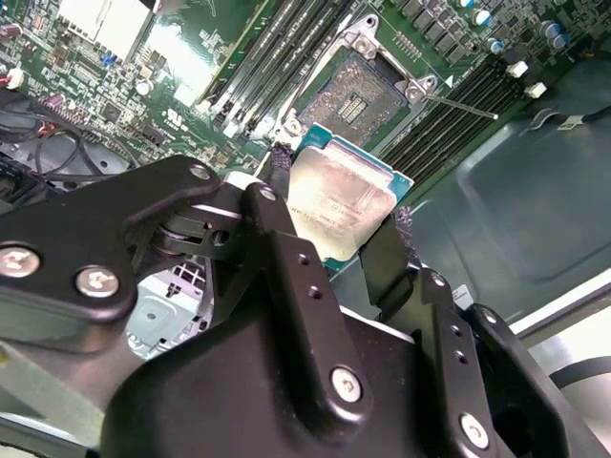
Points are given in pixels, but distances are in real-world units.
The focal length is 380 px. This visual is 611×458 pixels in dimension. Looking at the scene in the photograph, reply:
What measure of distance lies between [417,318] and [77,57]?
10.77 inches

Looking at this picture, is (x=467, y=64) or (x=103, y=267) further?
(x=467, y=64)

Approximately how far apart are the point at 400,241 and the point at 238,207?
6.3 cm

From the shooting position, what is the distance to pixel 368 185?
141 mm

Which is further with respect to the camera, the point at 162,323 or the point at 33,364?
the point at 162,323

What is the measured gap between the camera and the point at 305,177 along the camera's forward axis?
0.458 ft

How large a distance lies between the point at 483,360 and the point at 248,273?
0.224ft

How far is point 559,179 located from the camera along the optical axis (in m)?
0.208

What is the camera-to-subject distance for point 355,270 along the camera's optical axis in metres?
0.322

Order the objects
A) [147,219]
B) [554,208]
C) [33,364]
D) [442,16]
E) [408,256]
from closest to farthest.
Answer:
[33,364] → [147,219] → [408,256] → [554,208] → [442,16]

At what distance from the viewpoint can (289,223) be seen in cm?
10.3

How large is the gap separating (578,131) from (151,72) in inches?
10.57

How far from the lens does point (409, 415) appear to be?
7.2 cm

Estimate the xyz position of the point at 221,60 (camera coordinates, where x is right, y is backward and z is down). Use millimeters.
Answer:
(-54, -250, -110)

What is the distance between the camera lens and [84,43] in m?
0.246

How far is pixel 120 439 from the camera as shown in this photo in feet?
0.162

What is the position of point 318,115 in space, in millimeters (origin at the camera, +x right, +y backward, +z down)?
(10, -266, -78)
